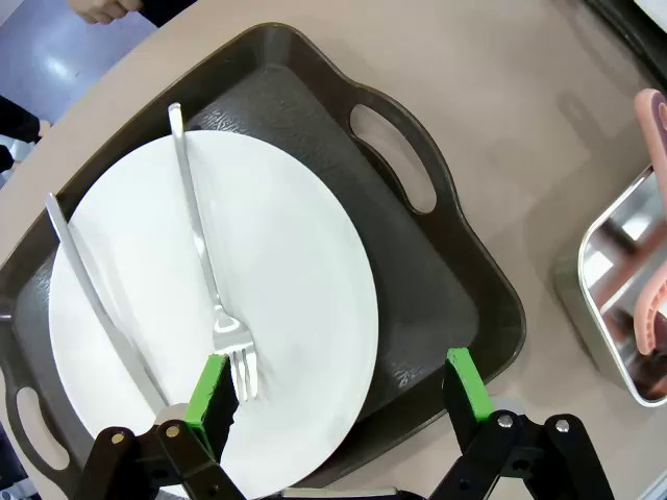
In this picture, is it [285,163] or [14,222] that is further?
[14,222]

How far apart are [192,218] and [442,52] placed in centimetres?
21.8

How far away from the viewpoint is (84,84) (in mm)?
1254

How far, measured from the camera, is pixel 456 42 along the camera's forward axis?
25.0 cm

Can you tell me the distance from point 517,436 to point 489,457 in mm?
16

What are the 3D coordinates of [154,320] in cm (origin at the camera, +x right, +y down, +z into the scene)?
(-12.3, 4.5, 24.0)

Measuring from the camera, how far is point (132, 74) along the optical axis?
28.1 cm

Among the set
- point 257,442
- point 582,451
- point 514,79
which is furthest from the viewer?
point 514,79

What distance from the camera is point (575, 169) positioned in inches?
9.03

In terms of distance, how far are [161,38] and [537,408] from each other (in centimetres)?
42.9

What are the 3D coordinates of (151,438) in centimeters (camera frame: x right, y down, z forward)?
(-5.2, 5.2, 9.1)

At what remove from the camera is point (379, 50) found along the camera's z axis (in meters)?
0.256

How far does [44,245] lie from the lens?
0.262 metres

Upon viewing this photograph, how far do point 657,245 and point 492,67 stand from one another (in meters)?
0.187

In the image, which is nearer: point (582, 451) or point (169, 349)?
point (582, 451)

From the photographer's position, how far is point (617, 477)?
19.8 centimetres

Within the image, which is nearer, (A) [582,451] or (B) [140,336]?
(A) [582,451]

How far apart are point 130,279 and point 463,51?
0.978 feet

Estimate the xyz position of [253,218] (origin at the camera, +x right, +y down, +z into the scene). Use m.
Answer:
(-0.049, -0.023, 0.231)

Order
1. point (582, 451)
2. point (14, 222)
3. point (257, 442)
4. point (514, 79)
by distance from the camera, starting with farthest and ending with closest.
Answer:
point (14, 222), point (514, 79), point (257, 442), point (582, 451)

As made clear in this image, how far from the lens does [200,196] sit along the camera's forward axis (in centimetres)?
23.8

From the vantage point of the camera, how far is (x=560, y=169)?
0.231m
